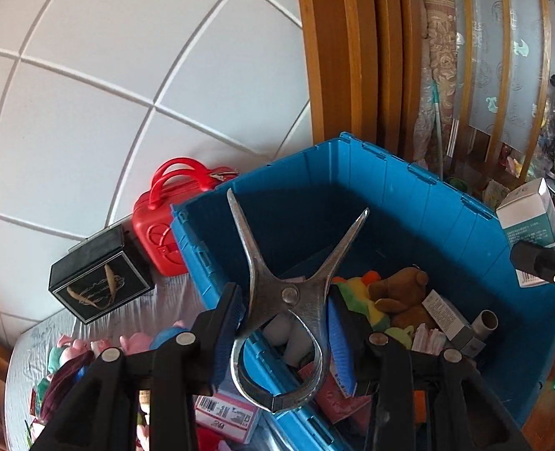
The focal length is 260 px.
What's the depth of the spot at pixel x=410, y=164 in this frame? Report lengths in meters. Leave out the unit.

0.420

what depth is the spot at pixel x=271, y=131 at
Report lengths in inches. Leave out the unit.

29.2

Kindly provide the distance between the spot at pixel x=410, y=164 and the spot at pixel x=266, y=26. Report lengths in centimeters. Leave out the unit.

51.6

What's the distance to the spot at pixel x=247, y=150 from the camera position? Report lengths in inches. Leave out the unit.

29.2

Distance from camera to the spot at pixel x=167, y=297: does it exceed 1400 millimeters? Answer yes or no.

No.

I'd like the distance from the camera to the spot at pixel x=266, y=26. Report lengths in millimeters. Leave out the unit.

535

